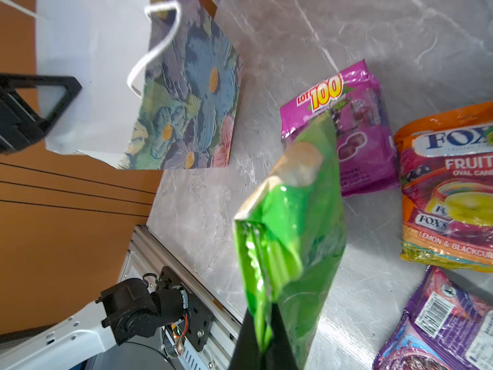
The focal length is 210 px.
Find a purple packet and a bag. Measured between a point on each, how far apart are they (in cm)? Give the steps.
Purple packet: pixel (346, 94), depth ≈ 27.5 cm
Bag: pixel (486, 211), depth ≈ 19.6 cm
Offset in the image plane ≈ 16.4 cm
Depth offset = 27.5 − 19.6 = 7.9 cm
Straight-line distance = √(offset in the image plane² + depth offset²) = √(16.4² + 7.9²) = 18.2 cm
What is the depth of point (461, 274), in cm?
22.7
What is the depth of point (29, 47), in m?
0.428
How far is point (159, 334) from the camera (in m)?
0.501
